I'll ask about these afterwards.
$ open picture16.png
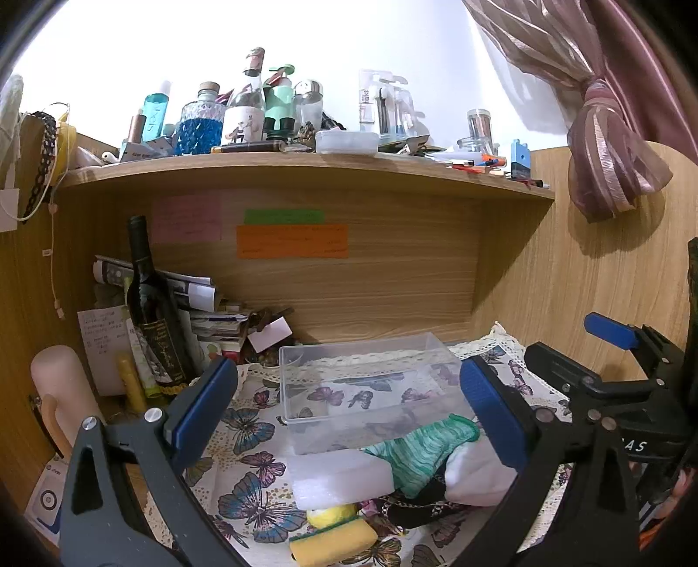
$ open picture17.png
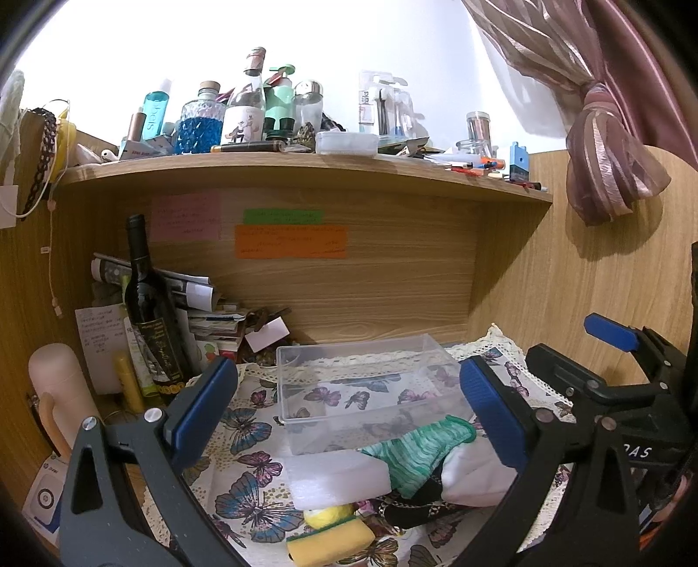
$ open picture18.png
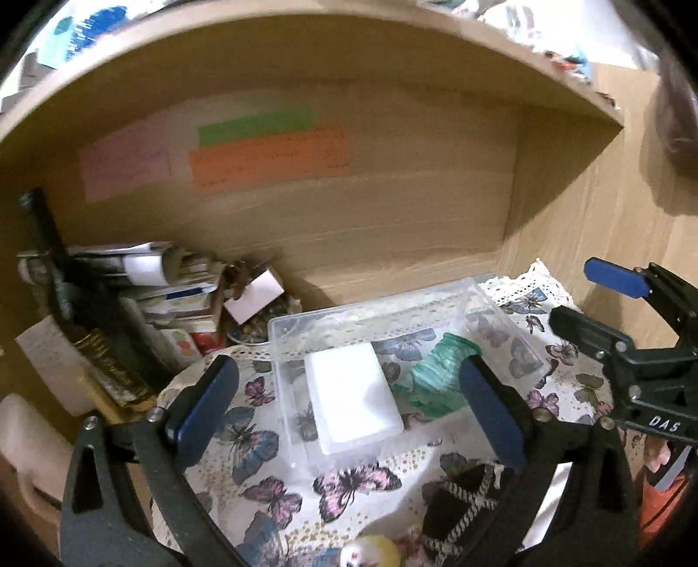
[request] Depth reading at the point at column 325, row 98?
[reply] Roughly 27.2 cm.
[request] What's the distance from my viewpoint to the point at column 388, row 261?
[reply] Roughly 43.2 cm.
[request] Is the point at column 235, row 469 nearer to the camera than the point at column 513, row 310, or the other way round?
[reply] The point at column 235, row 469.
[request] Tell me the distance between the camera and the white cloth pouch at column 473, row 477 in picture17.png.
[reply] Roughly 17.4 cm.
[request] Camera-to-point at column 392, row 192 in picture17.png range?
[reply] Roughly 49.9 cm.
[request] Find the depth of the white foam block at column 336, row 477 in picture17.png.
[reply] Roughly 16.2 cm.
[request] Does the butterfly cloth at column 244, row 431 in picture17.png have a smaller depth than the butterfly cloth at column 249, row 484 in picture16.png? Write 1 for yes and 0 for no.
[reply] 0
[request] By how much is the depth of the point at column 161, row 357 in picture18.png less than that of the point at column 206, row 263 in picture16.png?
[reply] 20.5 cm.
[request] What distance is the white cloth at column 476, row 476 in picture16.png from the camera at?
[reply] Roughly 17.3 cm.
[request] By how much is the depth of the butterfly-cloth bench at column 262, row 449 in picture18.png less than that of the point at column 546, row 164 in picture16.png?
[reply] 12.9 cm.
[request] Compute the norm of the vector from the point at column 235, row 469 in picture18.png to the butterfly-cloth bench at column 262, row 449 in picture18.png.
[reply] Roughly 3.7 cm.
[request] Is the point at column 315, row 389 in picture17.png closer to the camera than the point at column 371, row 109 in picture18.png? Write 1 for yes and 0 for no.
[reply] 0
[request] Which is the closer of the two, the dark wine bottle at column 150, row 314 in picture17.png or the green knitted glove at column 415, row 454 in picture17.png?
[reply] The green knitted glove.
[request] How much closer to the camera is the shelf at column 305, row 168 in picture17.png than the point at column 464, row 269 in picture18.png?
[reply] 22.9 cm.
